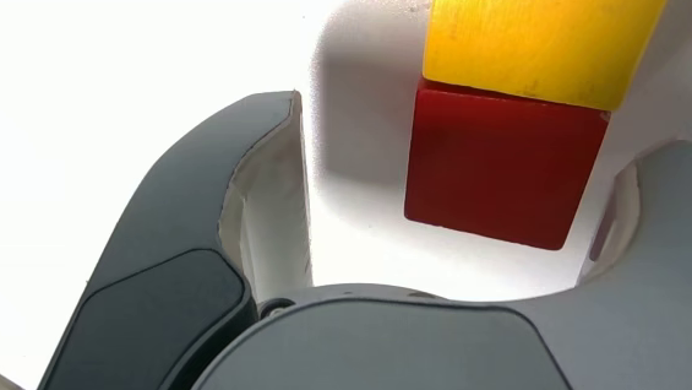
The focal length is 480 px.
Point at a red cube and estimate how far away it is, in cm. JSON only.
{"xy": [505, 167], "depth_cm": 11.1}
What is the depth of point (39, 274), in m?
0.325
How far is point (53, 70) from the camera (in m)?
0.212
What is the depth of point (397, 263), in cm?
19.4
